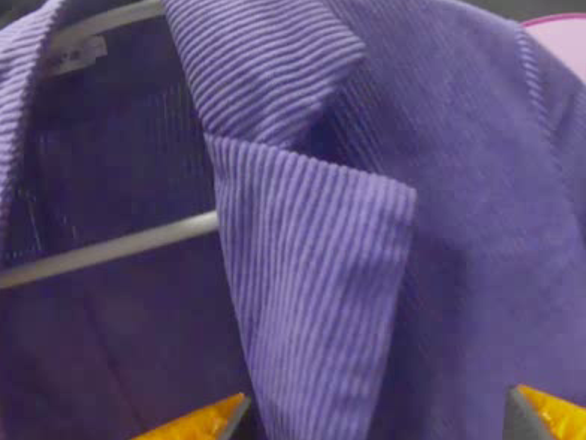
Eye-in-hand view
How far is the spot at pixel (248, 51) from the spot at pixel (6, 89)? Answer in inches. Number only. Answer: 3.0
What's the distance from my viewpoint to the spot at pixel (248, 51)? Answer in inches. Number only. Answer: 5.4
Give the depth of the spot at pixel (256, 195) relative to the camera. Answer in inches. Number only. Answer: 5.5
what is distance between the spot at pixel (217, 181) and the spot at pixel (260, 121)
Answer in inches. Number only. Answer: 1.0
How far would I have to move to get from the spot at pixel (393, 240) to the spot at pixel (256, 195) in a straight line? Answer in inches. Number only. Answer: 1.7
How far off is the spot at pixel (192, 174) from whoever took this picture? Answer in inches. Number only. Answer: 6.4
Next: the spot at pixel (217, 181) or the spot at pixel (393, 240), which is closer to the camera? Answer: spot at pixel (393, 240)
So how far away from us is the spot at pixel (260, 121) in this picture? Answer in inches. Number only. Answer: 5.4
